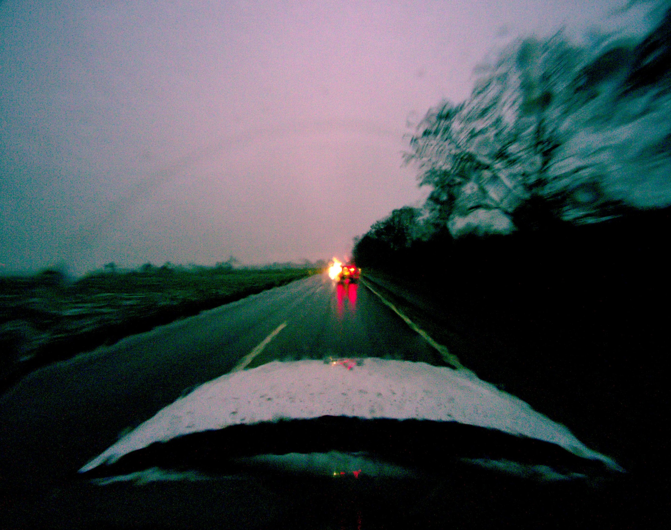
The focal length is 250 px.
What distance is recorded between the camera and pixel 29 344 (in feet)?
30.3

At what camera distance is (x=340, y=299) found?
2176 cm

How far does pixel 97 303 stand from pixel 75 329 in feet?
43.3

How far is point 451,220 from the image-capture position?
1869 centimetres

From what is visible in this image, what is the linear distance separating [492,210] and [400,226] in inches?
834

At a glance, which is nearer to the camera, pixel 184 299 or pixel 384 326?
pixel 384 326

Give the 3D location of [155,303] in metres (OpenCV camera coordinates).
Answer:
(-14.57, 3.10, 19.77)

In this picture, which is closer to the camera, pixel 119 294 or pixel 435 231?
pixel 435 231

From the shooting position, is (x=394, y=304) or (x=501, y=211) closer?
(x=394, y=304)

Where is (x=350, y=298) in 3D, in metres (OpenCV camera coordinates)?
(0.87, 3.03, 21.76)

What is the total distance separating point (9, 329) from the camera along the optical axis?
37.7ft

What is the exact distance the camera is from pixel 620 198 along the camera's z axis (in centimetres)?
903

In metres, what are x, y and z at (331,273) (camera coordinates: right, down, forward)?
(-0.78, 0.84, 21.85)

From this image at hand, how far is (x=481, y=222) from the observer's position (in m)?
18.4

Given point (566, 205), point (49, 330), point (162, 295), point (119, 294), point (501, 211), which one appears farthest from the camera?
point (119, 294)

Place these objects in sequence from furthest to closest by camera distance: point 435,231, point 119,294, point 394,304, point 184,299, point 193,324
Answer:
point 119,294
point 184,299
point 435,231
point 394,304
point 193,324

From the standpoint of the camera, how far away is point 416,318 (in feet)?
24.7

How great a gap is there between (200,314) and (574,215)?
599 inches

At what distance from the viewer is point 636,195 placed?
27.9ft

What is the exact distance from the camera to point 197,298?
21.8 metres

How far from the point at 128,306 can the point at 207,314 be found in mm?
13753

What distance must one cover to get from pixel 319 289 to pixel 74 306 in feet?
66.9

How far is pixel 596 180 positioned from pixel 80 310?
96.9ft
